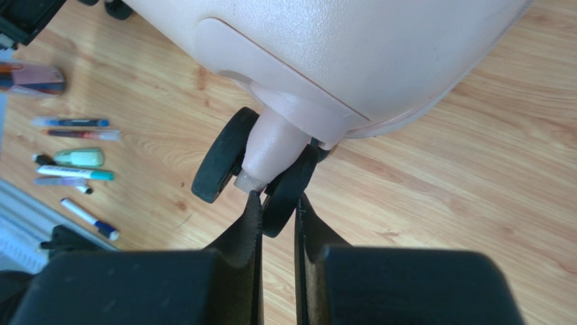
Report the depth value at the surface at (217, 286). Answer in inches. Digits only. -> 1.3
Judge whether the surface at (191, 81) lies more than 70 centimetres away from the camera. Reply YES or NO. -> NO
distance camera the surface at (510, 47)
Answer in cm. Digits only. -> 25.8
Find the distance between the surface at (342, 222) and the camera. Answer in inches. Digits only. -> 12.9
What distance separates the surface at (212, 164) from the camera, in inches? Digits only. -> 5.3
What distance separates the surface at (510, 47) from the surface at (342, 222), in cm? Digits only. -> 23.0
